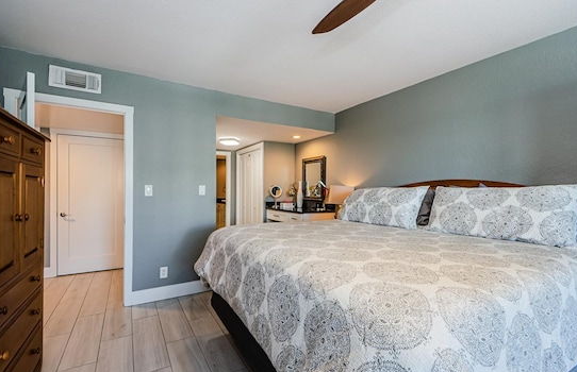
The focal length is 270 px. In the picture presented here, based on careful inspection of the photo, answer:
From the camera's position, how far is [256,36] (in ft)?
6.66

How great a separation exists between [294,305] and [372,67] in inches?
90.4

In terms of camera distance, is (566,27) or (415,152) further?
(415,152)

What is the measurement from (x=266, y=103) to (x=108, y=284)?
3010mm

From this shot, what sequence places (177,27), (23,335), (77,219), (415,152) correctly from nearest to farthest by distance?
(23,335) < (177,27) < (415,152) < (77,219)

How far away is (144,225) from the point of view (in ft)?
9.01

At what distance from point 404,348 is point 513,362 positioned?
44cm

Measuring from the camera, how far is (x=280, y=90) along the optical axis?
316 centimetres

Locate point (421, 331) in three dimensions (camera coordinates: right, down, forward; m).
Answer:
(0.38, 0.42, 0.78)

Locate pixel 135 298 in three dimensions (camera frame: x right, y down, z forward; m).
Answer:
(-1.55, 1.14, 2.67)

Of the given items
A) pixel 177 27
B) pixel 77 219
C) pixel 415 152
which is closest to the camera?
pixel 177 27

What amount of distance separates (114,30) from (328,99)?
2358 millimetres

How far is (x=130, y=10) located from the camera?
1703mm

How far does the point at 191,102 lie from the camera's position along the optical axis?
2.99 meters

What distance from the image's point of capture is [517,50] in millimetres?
2222

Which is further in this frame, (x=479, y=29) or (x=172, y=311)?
(x=172, y=311)

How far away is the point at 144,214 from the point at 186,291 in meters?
0.98

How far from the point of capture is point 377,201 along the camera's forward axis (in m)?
2.66

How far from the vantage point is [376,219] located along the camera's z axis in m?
2.57

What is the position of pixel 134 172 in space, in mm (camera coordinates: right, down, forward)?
(-1572, -135, 2689)

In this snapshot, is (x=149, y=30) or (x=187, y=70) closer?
(x=149, y=30)

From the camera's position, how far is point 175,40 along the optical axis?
2.07 m

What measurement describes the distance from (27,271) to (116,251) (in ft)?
9.25
